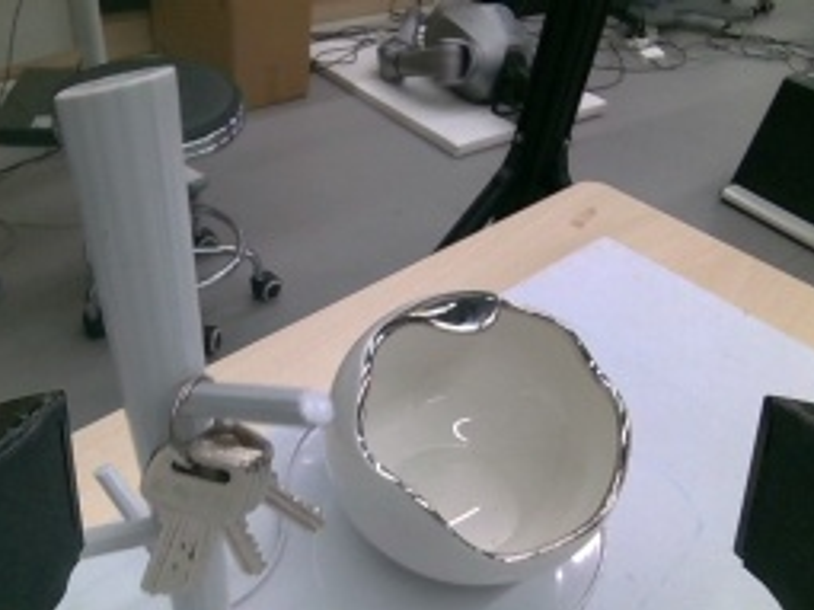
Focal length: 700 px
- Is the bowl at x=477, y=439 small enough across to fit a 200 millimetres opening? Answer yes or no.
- yes
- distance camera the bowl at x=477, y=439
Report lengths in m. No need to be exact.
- 0.36 metres
